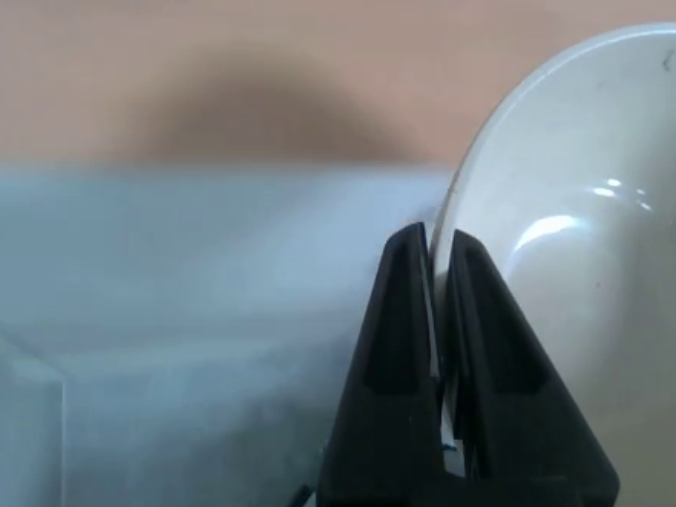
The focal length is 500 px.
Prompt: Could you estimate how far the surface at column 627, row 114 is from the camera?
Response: 4.9 inches.

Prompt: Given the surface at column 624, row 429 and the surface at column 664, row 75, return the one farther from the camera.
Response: The surface at column 624, row 429.

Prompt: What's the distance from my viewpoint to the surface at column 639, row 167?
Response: 5.4 inches.

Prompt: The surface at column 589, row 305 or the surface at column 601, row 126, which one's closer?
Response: The surface at column 601, row 126.

